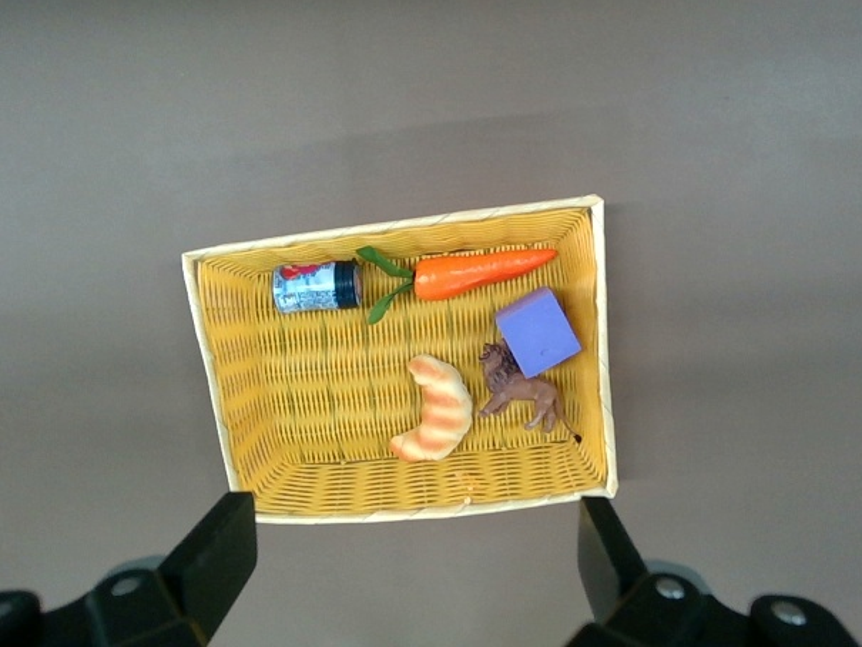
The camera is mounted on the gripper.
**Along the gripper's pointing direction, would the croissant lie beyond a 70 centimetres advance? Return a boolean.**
False

